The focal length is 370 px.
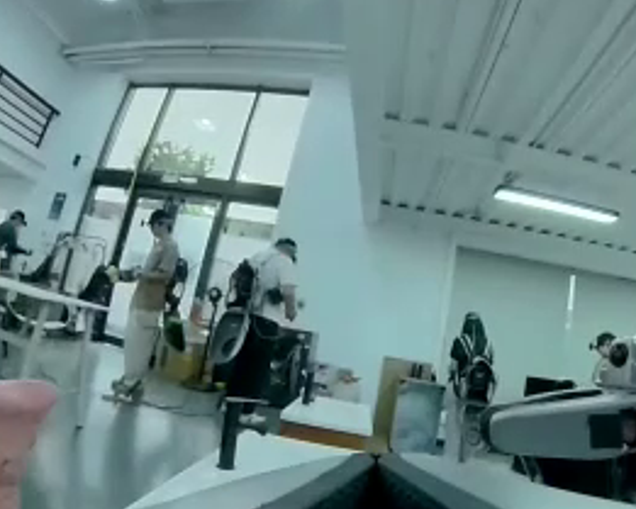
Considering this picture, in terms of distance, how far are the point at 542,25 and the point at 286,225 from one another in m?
3.578

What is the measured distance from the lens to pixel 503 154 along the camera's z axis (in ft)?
8.796

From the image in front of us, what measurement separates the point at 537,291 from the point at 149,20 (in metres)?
7.091

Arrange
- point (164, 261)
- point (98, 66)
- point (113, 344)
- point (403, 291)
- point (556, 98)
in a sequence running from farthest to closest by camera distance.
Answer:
point (98, 66) → point (113, 344) → point (403, 291) → point (164, 261) → point (556, 98)

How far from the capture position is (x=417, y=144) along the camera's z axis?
2.817 metres

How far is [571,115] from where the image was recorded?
2.105 metres

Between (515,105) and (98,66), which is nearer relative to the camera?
(515,105)

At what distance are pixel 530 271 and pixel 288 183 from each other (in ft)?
10.939

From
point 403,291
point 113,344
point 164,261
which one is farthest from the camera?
point 113,344

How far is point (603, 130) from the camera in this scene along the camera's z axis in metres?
2.103

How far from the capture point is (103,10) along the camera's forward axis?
518.8 centimetres

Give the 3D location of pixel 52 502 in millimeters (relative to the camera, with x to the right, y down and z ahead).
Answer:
(-1142, 1007, 1204)

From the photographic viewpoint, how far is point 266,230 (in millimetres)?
5021

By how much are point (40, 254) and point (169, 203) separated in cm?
233.0

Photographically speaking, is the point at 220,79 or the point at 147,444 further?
the point at 220,79

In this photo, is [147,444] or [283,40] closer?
[147,444]

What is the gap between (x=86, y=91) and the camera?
5.826 meters

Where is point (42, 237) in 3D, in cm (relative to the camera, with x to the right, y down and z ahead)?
(-441.5, -31.4, 532.6)

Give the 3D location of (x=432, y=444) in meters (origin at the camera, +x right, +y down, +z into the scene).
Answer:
(1.166, 1.994, 3.443)

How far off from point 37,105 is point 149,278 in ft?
15.503

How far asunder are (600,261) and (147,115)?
728.1cm

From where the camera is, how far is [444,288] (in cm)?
424.3

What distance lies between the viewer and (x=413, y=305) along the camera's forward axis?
4244 mm
